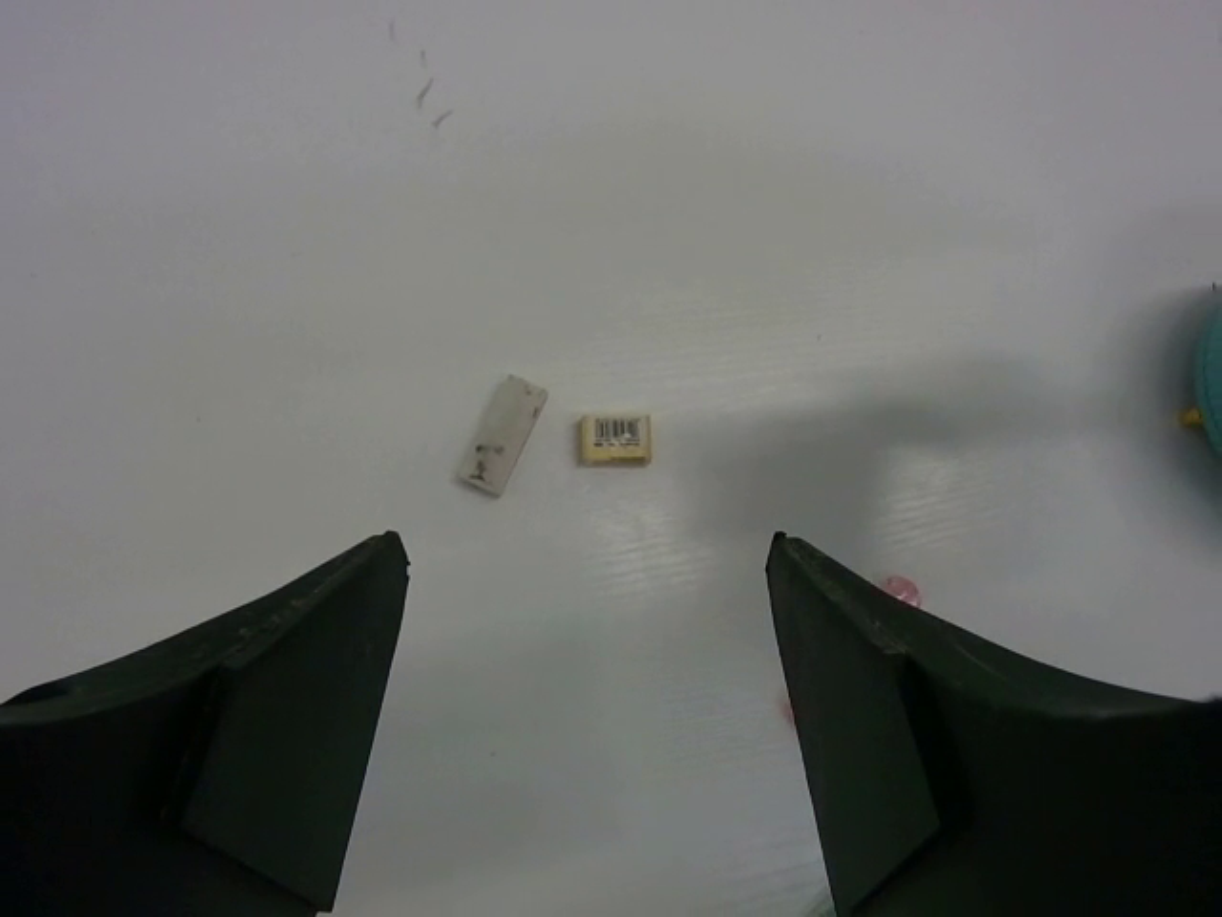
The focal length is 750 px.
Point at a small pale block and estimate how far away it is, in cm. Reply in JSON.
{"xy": [516, 405], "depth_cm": 34.4}
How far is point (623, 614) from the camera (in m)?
0.341
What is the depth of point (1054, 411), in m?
0.384
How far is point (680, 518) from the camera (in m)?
0.352
